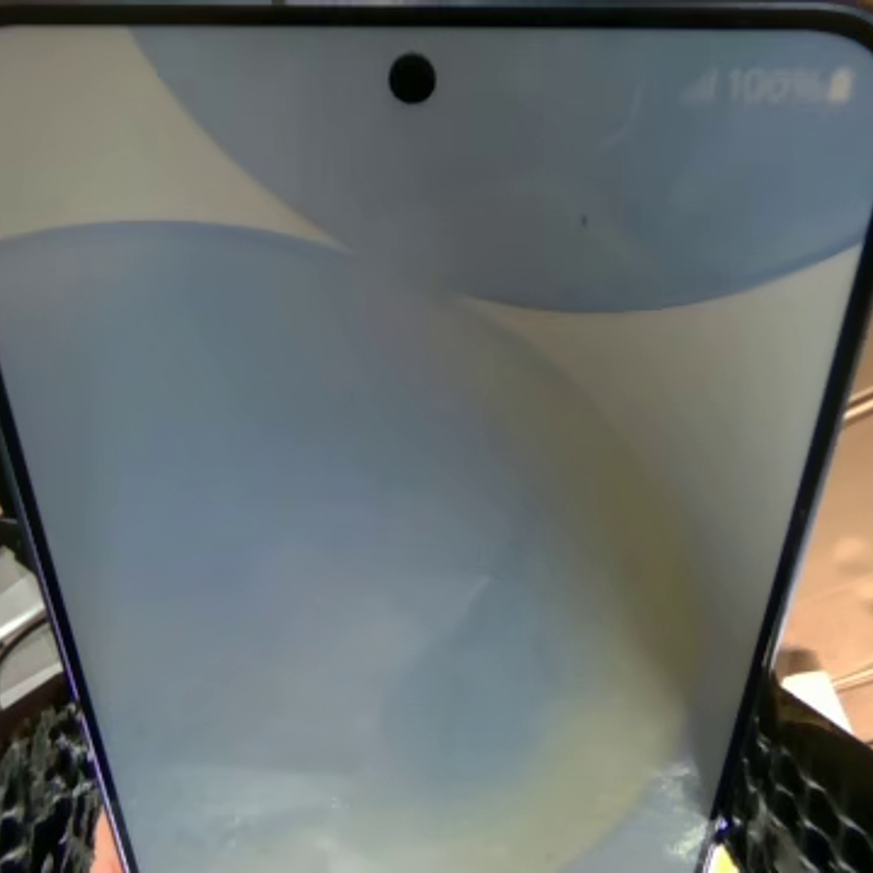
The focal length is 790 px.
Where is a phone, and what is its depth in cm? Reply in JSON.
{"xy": [420, 267], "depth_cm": 6.3}
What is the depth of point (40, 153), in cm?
6.1
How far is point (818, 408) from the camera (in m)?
0.068
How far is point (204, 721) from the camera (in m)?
0.085
